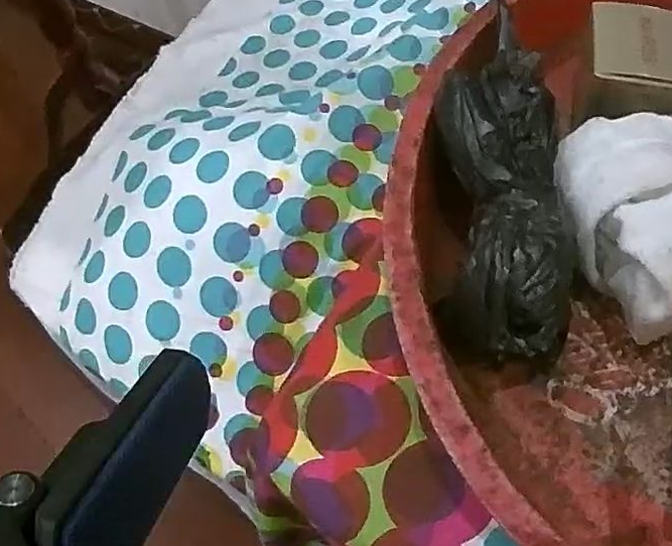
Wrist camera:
Q1. The dotted tablecloth seen at (231, 178) and the surface at (656, 429): which of them is farther from the lens?
(a) the dotted tablecloth seen at (231, 178) (b) the surface at (656, 429)
A1. a

Q2. Check the photo: how much farther is the surface at (529, 14) than the surface at (622, 159)?
(a) 14 centimetres (b) 30 centimetres (c) 6 centimetres
A2. c

Q3. Find out if the surface at (189, 227) is farther than 52 centimetres from the camera
(a) Yes (b) No
A3. b

